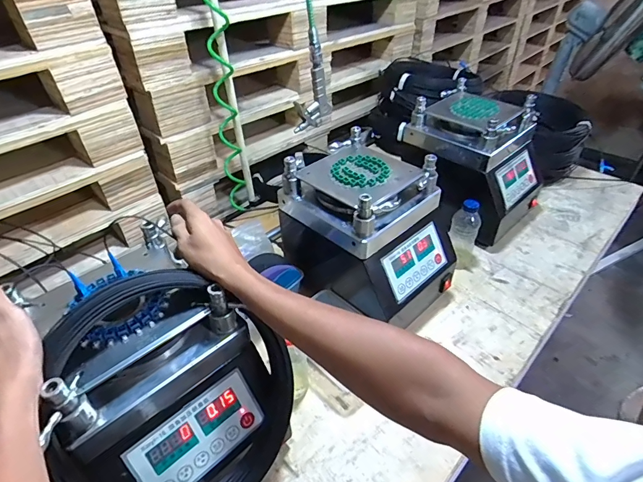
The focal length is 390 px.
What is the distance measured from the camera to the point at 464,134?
35.06 inches

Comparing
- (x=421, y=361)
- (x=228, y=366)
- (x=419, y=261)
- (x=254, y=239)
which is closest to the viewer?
(x=421, y=361)

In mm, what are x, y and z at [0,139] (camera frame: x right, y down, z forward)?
(-606, -192, 739)

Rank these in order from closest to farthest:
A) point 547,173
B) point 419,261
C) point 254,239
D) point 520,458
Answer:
point 520,458 → point 419,261 → point 254,239 → point 547,173

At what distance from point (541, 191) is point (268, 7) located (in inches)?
35.96

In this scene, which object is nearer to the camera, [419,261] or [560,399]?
[419,261]

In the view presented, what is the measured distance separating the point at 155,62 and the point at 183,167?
0.249 metres

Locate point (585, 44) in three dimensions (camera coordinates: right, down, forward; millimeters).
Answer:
(1403, -1042, 2074)

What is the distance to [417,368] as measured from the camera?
13.52 inches

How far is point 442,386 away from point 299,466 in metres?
0.359

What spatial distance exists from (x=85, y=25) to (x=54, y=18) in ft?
0.165

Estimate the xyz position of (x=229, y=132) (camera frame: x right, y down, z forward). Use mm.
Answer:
(-240, -284, 1022)

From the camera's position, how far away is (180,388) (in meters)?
0.462

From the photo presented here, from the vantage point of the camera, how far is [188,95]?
956mm

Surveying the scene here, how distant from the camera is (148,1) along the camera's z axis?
32.09 inches

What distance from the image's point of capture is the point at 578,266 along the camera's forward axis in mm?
927

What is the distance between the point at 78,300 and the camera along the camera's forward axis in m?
0.471

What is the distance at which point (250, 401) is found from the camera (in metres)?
0.509

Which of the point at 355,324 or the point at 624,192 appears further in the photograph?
the point at 624,192

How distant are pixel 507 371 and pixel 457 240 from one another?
31.2cm

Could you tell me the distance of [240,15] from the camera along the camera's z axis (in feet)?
3.489

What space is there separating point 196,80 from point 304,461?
86.3cm
